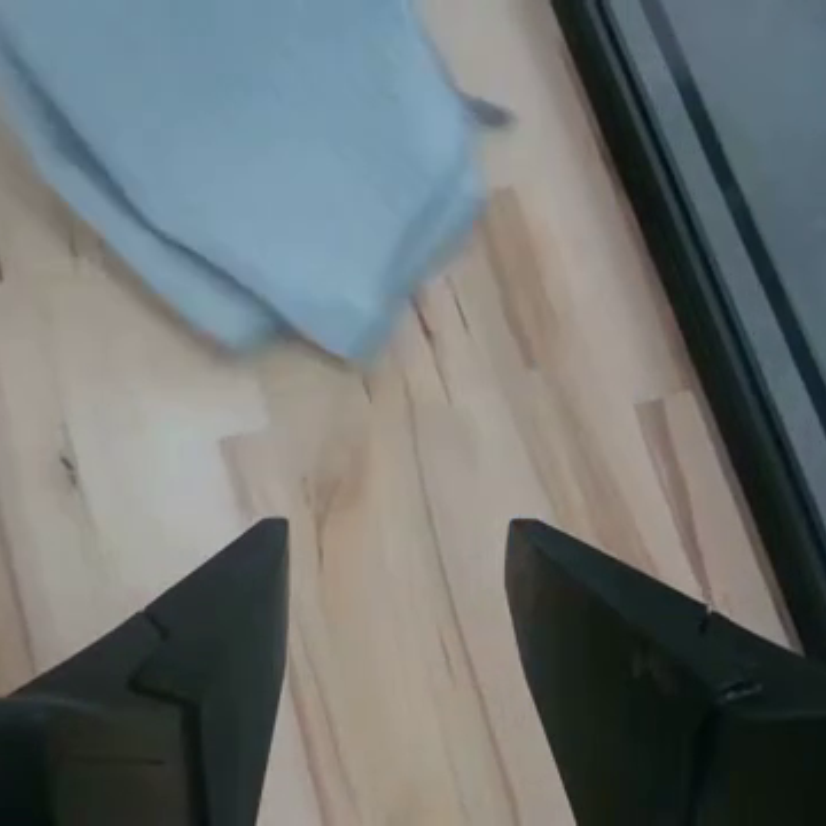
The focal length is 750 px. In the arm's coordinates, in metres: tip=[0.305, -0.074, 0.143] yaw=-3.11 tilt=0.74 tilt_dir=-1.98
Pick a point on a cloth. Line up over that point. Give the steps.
Cloth: pixel (246, 127)
Spot straight below the gripper: (188, 599)
Error right in the image ≈ 0.013 m
Error up in the image ≈ 0.193 m
Image right, in the arm's axes = (cos(yaw), sin(yaw)) = (cos(-3.11), sin(-3.11)) = (-1.000, -0.032)
Image up, in the arm's axes = (-sin(yaw), cos(yaw)) = (0.032, -1.000)
Move = error right × image right + error up × image up = 0.013 × (-1.000, -0.032) + 0.193 × (0.032, -1.000) = (-0.007, -0.193) m
Goal = tip + move = (0.305, -0.074) + (-0.007, -0.193) = (0.298, -0.267) m
Distance to move = √((-0.007)² + (-0.193)²) = 0.193 m
Lined up already (within 0.02 m)? 0.193 ≥ 0.02, so no
